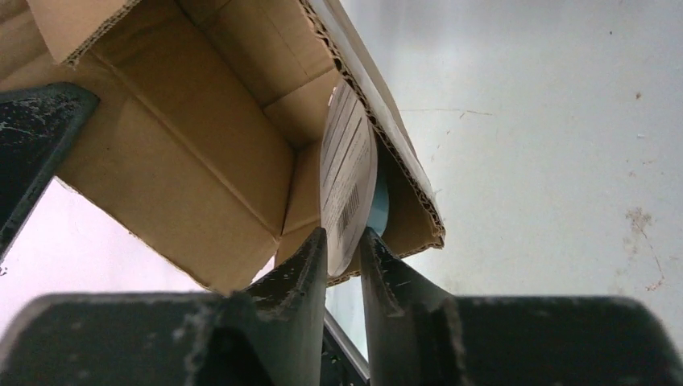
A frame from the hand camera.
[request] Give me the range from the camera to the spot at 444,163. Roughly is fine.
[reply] 12 inches
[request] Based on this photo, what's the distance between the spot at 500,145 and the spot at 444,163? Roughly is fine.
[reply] 2 inches
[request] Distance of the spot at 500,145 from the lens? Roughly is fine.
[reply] 10 inches
